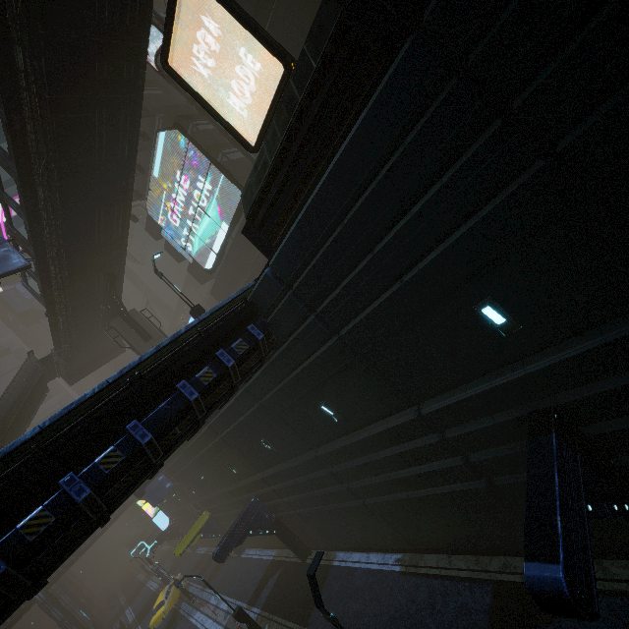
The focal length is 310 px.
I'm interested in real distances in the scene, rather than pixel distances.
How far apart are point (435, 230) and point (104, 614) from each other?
8354cm

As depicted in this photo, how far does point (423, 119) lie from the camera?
540 centimetres

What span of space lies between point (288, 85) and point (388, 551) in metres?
18.1

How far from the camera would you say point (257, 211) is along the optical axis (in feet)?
28.8

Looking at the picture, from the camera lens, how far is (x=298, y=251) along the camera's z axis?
8125 mm

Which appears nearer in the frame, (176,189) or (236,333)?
(236,333)

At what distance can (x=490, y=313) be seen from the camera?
21.4 feet

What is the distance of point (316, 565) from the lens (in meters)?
7.71

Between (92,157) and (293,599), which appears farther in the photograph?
(293,599)

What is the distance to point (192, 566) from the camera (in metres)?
36.6

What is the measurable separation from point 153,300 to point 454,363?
45.8 metres

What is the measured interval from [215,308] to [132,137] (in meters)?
13.5

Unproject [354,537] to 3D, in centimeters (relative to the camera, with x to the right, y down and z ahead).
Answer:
(200, 1117, 1578)

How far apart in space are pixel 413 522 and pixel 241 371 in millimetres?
9412

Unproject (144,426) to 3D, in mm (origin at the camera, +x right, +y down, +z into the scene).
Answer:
(-3773, 2483, 7000)

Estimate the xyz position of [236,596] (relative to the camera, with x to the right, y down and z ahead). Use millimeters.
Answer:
(-5636, 20312, 22688)

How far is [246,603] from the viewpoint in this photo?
68.2 ft

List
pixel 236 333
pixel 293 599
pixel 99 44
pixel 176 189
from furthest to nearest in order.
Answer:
pixel 176 189
pixel 293 599
pixel 99 44
pixel 236 333

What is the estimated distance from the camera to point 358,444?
11172 millimetres

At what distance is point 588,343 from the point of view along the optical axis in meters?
5.89

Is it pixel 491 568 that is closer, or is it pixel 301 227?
pixel 301 227

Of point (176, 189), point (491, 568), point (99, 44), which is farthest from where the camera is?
point (176, 189)

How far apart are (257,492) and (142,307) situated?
3847 cm
